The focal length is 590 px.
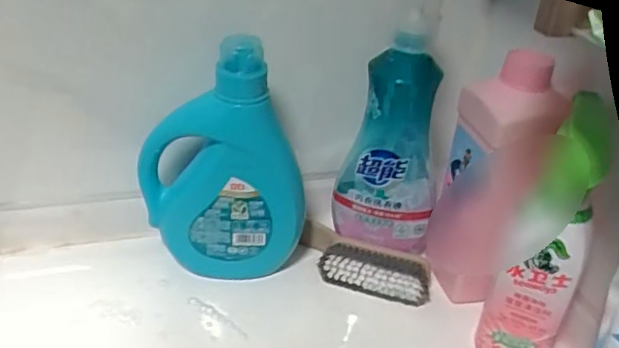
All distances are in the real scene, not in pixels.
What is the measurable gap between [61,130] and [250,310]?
0.922 feet

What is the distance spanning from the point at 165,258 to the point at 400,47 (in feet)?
1.05

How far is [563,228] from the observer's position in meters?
0.44

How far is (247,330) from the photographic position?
0.55 meters

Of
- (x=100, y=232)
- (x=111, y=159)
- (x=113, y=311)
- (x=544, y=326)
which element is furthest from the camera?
(x=111, y=159)

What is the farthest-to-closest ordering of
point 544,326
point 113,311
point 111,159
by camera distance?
point 111,159, point 113,311, point 544,326

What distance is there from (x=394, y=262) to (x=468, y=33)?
0.23m

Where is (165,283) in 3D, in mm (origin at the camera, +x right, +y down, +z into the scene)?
(-140, 107, 580)

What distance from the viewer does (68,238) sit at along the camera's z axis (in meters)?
0.62

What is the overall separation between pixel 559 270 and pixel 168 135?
1.130 ft

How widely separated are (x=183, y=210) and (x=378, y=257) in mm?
194

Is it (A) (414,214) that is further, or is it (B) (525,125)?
(A) (414,214)

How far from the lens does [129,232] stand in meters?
0.63

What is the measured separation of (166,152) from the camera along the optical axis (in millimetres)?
541

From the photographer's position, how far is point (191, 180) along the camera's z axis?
55.3 centimetres

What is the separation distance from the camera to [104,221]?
0.62 metres

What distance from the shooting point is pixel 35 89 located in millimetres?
563

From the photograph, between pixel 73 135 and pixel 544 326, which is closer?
pixel 544 326

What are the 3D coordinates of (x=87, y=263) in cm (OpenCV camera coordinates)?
(-23.2, 9.4, 62.1)

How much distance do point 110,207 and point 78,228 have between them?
1.64 inches

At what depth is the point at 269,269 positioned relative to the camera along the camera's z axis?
1.958 feet

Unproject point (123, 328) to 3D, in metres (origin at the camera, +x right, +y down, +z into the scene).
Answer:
(-0.169, 0.140, 0.540)

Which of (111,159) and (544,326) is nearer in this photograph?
(544,326)
